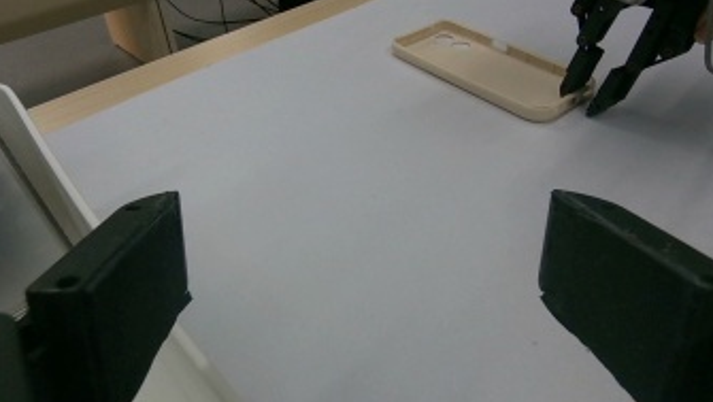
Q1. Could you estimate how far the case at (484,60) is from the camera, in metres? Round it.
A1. 0.42 metres

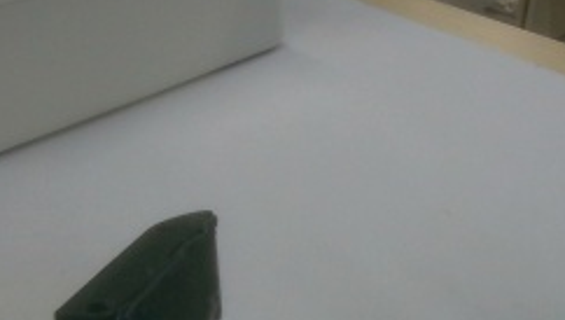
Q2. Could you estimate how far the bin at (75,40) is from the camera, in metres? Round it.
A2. 0.35 metres

